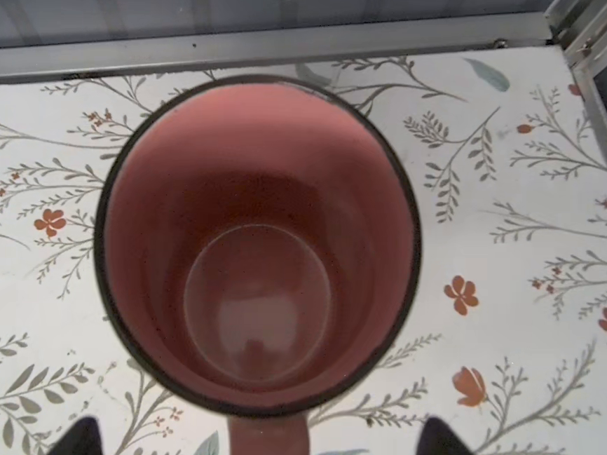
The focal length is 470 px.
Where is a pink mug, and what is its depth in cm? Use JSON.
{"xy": [231, 145], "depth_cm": 15.9}
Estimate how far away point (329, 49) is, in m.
0.30
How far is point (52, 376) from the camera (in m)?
0.21
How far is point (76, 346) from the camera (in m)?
0.22
